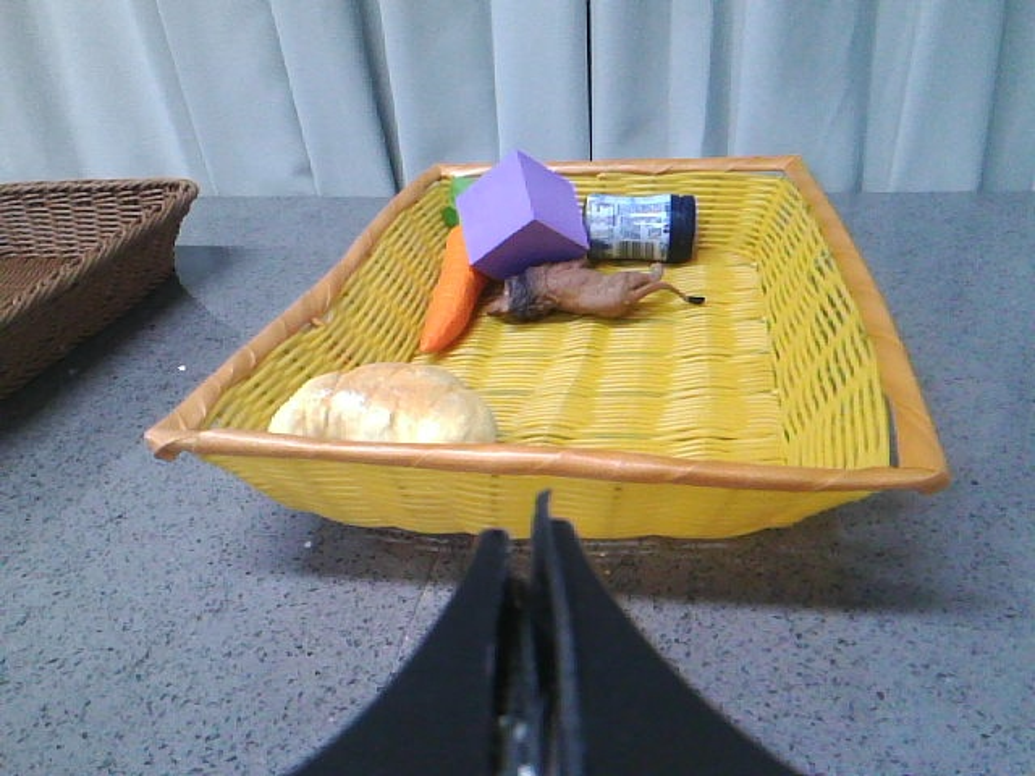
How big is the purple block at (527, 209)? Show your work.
True size ≈ 7.8 cm
Edges: (464, 228), (575, 196)
Size in pixels = √((575 − 464)² + (228 − 196)²) = 116 px
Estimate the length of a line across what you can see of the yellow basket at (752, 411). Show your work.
True size ≈ 29.5 cm
Edges: (226, 360), (900, 343)
Size in pixels = √((900 − 226)² + (360 − 343)²) = 674 px
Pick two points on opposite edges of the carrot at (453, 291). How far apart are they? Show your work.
True size ≈ 2.8 cm
Edges: (435, 287), (477, 298)
Size in pixels = √((477 − 435)² + (298 − 287)²) = 43 px
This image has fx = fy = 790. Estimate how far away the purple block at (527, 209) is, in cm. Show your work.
Distance = focal length × true size / size in pixels = 790 × 7.8 / 116 = 53.1 cm
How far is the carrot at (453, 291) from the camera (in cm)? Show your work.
Distance = focal length × true size / size in pixels = 790 × 2.8 / 43 = 51.4 cm
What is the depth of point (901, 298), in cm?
53.0
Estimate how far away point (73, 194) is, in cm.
65.9
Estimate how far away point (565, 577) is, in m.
0.094
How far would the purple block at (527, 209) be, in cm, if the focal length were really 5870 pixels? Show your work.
Distance = focal length × true size / size in pixels = 5870 × 7.8 / 116 = 394.7 cm
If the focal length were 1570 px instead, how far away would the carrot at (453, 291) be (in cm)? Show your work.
Distance = focal length × true size / size in pixels = 1570 × 2.8 / 43 = 102.2 cm
